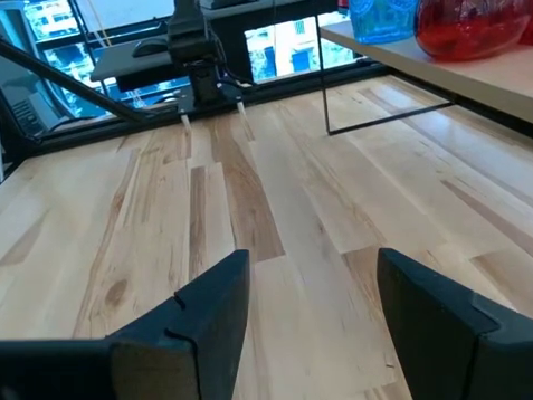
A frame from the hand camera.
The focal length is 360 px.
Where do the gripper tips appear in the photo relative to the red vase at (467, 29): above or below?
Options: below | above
below
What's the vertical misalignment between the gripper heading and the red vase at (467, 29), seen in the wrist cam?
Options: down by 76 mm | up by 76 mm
up by 76 mm
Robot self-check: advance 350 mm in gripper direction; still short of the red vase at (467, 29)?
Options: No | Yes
No
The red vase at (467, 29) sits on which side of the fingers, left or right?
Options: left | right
right
